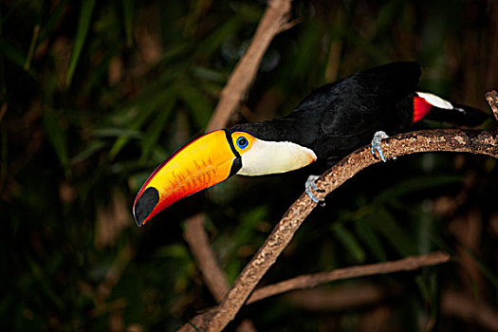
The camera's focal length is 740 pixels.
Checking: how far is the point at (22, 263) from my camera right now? 1.59 meters.
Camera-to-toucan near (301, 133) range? 1.13 meters.
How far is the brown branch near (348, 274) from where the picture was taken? 1.18 meters.
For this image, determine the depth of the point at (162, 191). 1.04 meters.
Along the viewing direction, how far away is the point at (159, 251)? 1.55 meters.
